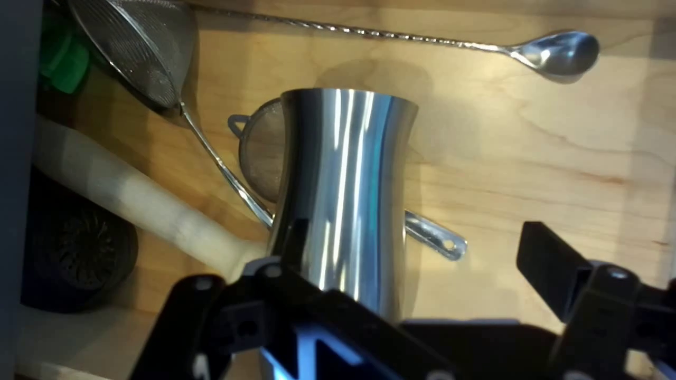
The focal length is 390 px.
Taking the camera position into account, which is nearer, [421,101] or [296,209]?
[296,209]

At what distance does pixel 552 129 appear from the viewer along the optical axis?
0.243m

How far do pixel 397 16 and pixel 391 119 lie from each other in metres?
0.099

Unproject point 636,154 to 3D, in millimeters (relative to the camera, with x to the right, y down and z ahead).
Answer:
(178, -22, 233)

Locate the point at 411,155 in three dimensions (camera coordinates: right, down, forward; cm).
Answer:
(4.8, -2.4, 26.5)

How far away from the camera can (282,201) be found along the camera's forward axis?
0.221 metres

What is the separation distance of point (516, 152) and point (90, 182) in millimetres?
288

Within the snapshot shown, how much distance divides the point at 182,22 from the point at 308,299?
24.9 cm

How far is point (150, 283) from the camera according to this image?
1.008ft

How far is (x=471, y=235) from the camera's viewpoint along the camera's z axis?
0.846 ft

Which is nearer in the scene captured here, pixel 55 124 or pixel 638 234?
pixel 638 234

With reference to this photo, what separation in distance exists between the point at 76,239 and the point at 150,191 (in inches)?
3.45

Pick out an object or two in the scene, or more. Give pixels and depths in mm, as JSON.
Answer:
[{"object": "strainer", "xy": [143, 53], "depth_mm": 260}, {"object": "twisted spoon", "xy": [560, 53], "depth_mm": 233}, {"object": "wooden rod", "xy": [143, 196], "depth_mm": 270}]

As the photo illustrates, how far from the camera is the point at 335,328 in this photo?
0.084 metres

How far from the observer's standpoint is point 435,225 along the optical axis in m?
0.260

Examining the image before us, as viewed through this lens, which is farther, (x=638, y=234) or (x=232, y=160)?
(x=232, y=160)

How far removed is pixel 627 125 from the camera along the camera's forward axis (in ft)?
0.767

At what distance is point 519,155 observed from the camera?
0.816ft
